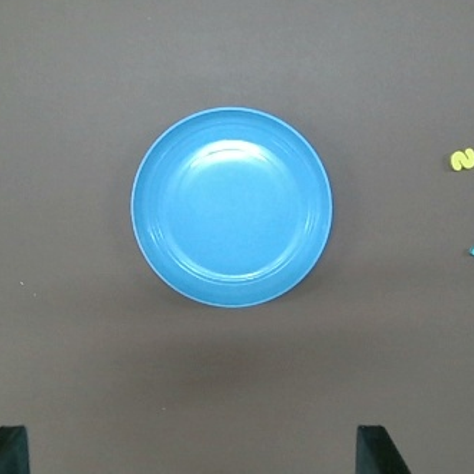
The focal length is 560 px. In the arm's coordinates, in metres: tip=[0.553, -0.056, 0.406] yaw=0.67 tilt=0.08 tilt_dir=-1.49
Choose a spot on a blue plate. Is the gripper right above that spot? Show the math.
Blue plate: at (232, 204)
Where the gripper would land: (236, 229)
Gap right in the picture ≈ -0.003 m
Gap up in the picture ≈ 0.027 m
Picture right, in the arm's axes = (cos(yaw), sin(yaw)) = (cos(0.67), sin(0.67)) = (0.784, 0.621)
Picture up, in the arm's axes = (-sin(yaw), cos(yaw)) = (-0.621, 0.784)
Move = gap right × picture right + gap up × picture up = -0.003 × (0.784, 0.621) + 0.027 × (-0.621, 0.784) = (-0.019, 0.019) m
Goal = tip + move = (0.553, -0.056) + (-0.019, 0.019) = (0.534, -0.037) m
Distance to move = √((-0.019)² + 0.019²) = 0.027 m
Lined up (within 0.02 m)? 0.027 ≥ 0.02, so no
